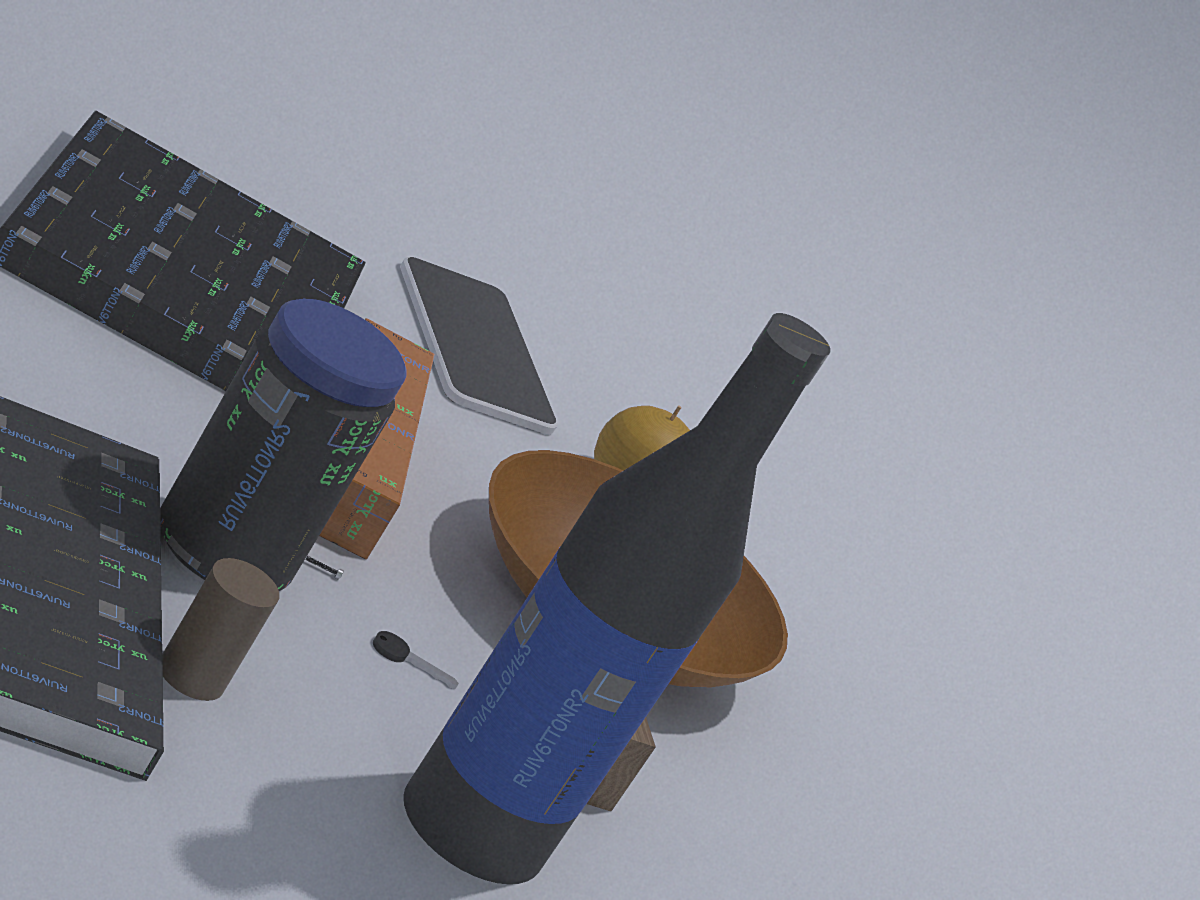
the phone seen at (x=477, y=346) observed depth (feet): 5.9
dist the cylinder seen at (x=219, y=629) to the phone seen at (x=477, y=346) (feet): 1.6
farther object (the box seen at (x=166, y=250) | the cylinder seen at (x=219, y=629)): box
proximity winner the spot at pixel (x=417, y=813) vs the spot at pixel (x=130, y=264): spot at pixel (x=417, y=813)
straight-line distance the key seen at (x=402, y=653) to the spot at pixel (x=337, y=293) (feet): 1.1
estimated depth of the key seen at (x=402, y=653) (feet): 4.8
d_depth(the spot at pixel (x=767, y=165), the spot at pixel (x=337, y=293)) (feet): 2.2
